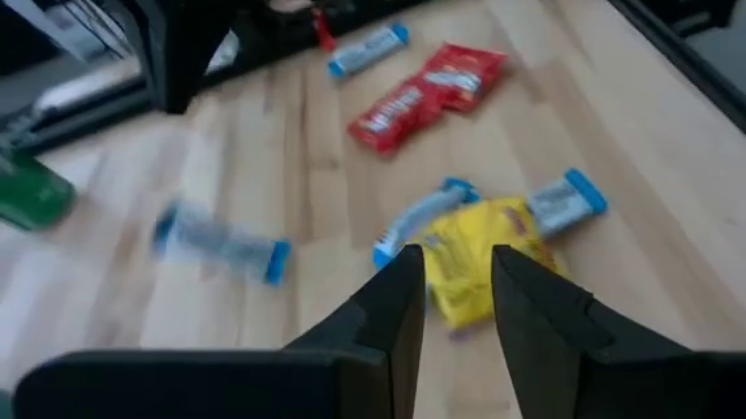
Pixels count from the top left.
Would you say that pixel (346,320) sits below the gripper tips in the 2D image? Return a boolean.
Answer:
True
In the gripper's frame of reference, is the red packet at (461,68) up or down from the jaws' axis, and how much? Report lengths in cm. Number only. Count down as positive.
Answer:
-2.8
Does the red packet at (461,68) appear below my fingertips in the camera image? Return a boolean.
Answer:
False
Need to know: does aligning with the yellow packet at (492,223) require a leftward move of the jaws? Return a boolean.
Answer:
False
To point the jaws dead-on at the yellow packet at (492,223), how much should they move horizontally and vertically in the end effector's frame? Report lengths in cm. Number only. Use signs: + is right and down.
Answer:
+3.2, +4.9
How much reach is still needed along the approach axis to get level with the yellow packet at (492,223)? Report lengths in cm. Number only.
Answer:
13.2
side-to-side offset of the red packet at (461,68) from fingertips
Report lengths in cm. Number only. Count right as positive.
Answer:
+2.6
